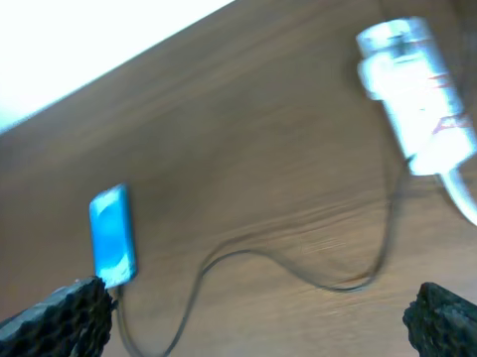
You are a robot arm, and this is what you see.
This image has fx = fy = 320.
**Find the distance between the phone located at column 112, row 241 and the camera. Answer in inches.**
21 in

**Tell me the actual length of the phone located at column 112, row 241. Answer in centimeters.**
16 cm

